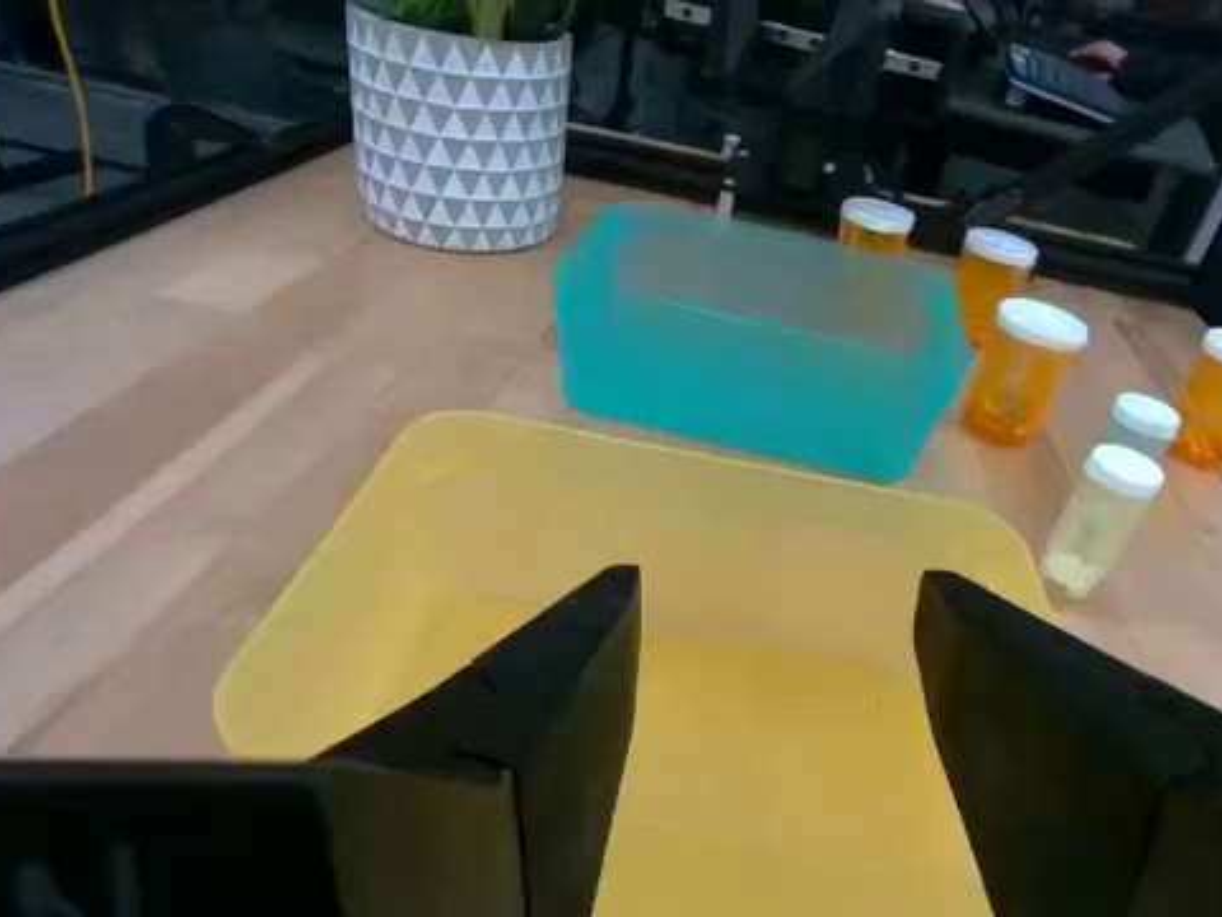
Prompt: What's the end-to-end length of the small bottle at (1121,482)?
A) 0.066 meters
B) 0.125 meters
Response: A) 0.066 meters

Prompt: I'm wondering whether the small bottle at (1121,482) is less wide than 0.04 meters.
A) No
B) Yes
Response: B) Yes

Prompt: Tell me: the white cap at (1037,322) or the small bottle at (1121,482), which is nearer the camera?
A) the white cap
B) the small bottle
Response: B) the small bottle

Prompt: Tell me how far into the scene the yellow bin sits, measured from the camera.
A) 0.235 meters
B) 0.107 meters
Response: A) 0.235 meters

